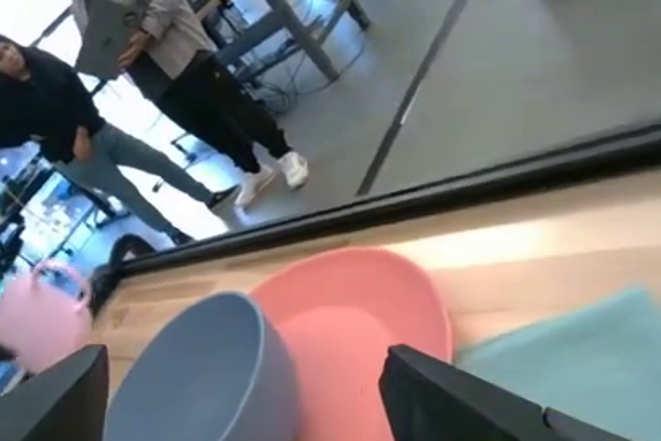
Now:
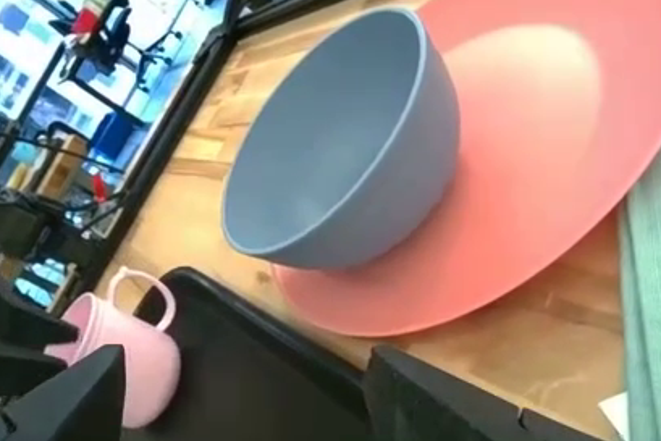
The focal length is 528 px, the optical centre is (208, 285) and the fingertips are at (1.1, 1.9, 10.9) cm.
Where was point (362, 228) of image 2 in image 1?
out of view
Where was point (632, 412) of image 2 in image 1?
out of view
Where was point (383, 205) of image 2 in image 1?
out of view
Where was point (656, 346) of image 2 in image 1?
out of view
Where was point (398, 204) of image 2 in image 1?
out of view
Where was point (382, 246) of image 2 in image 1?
out of view
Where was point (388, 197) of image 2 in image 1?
out of view
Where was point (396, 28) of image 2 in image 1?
[242, 307]
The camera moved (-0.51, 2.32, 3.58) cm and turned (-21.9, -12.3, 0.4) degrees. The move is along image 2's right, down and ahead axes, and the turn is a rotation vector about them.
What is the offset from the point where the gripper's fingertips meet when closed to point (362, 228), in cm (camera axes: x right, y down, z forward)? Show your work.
In image 1: out of view, so can't triangulate
Depth by eye ≈ 24.7 cm
Right of the camera = (x − centre x) × depth / focal length = (362 − 208) × 24.7 / 528 = 7.2 cm
Down from the camera = (y − centre y) × depth / focal length = (228 − 285) × 24.7 / 528 = -2.7 cm
From the fingertips = (right, down, depth) − fingertips = (7.2, -2.7, 24.7) − (1.1, 1.9, 10.9) = (6.1, -4.6, 13.8) cm
Between the fingers? no
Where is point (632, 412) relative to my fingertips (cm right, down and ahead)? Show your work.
In image 1: out of view, so can't triangulate
Depth by eye ≈ 16.9 cm
Right of the camera ≈ 13.8 cm
Down from the camera ≈ 4.1 cm
From the fingertips = (right, down, depth) − fingertips = (13.8, 4.1, 16.9) − (1.1, 1.9, 10.9) = (12.7, 2.2, 6.0) cm
Between the fingers? no
